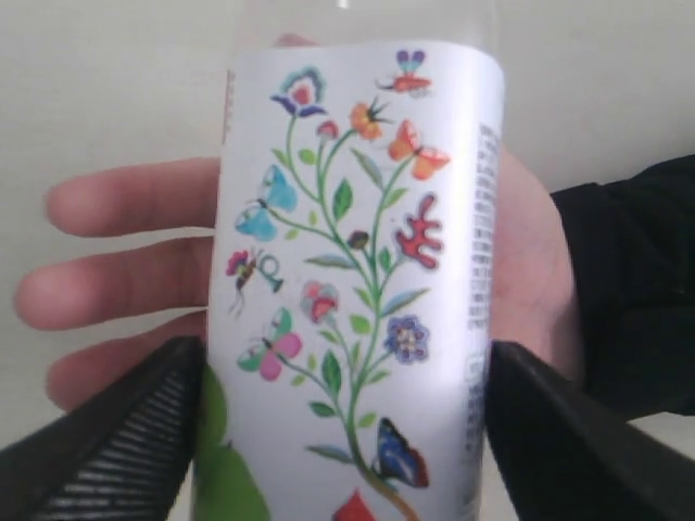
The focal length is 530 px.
Q1. What does the arm have to do, in the gripper's frame, to bring its fingertips to the bottle at (349, 341)? Tell me briefly.
A1. 0.1 cm left, 2.2 cm up and 2.0 cm back.

